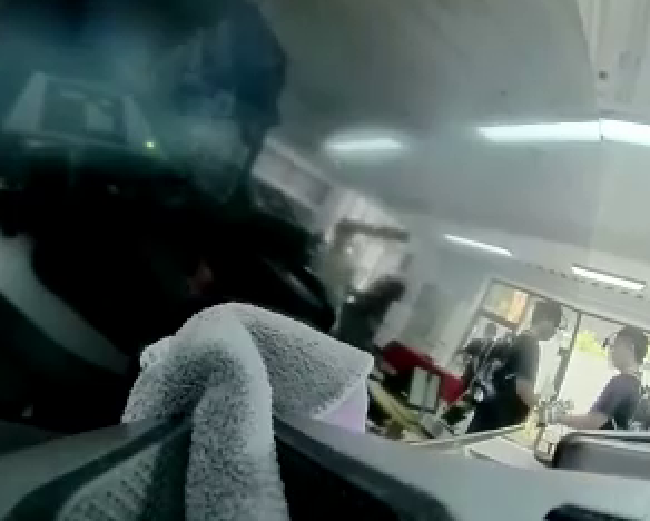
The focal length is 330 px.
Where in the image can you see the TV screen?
[67,23]

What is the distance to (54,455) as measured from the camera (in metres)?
0.06

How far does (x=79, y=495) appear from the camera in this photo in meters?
0.05

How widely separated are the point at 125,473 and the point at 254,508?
0.04m

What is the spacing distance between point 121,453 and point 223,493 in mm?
33

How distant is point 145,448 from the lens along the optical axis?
7.4cm

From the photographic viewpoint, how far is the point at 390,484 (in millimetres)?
72

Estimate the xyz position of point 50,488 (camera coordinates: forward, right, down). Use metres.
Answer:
(0.048, -0.055, 0.051)

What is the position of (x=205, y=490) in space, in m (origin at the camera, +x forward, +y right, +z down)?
(0.084, -0.031, 0.069)

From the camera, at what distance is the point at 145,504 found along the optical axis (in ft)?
0.24

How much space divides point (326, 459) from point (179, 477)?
0.153ft

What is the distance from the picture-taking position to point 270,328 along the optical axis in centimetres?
12.5

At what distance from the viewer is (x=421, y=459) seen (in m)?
0.08

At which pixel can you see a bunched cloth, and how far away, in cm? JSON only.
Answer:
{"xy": [225, 424], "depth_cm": 9.3}

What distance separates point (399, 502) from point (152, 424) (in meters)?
0.07

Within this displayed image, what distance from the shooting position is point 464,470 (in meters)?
0.08
